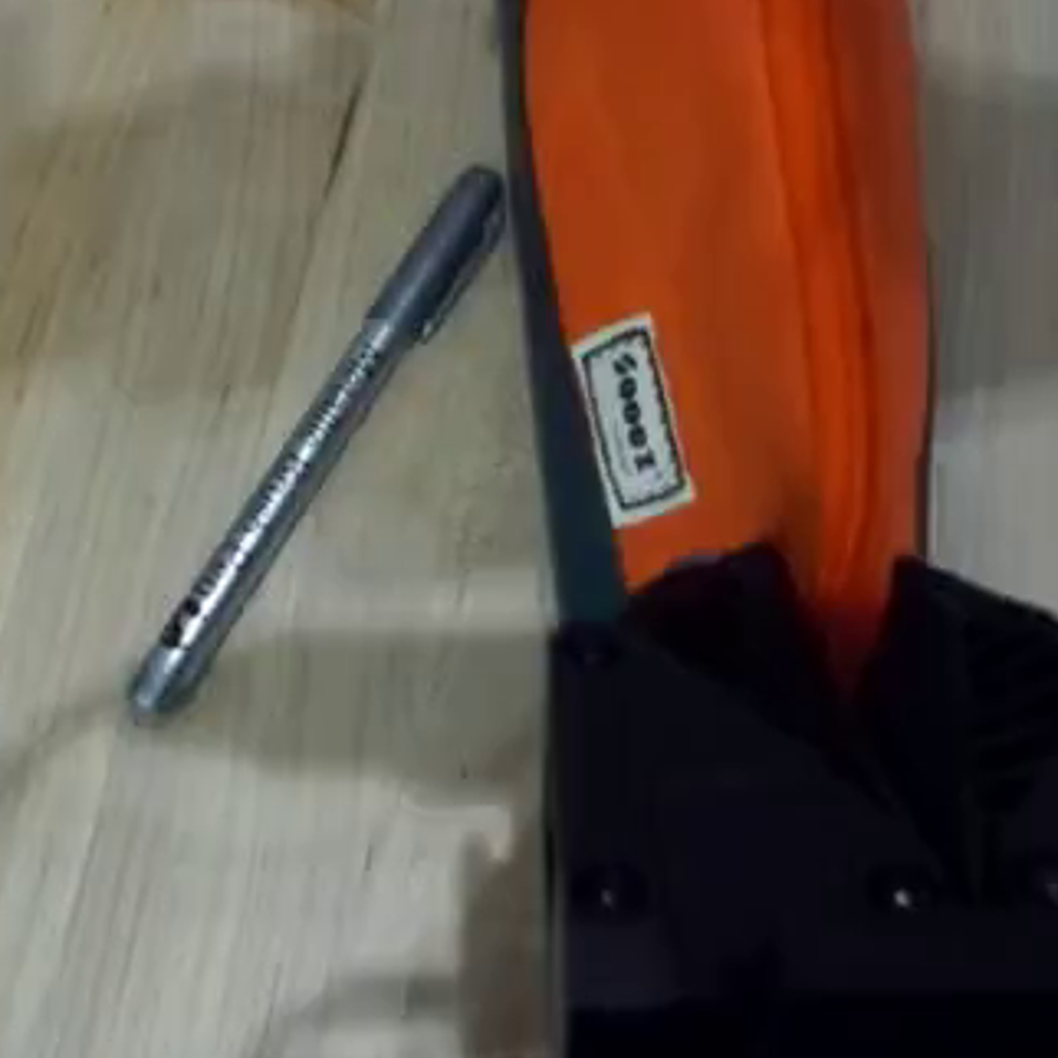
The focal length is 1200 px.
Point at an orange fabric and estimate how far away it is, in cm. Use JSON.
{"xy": [717, 27], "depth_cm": 19.2}
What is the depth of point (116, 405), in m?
0.274
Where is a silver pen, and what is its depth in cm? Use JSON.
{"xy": [461, 231], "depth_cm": 27.3}
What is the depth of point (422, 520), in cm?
26.7
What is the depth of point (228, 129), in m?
0.290
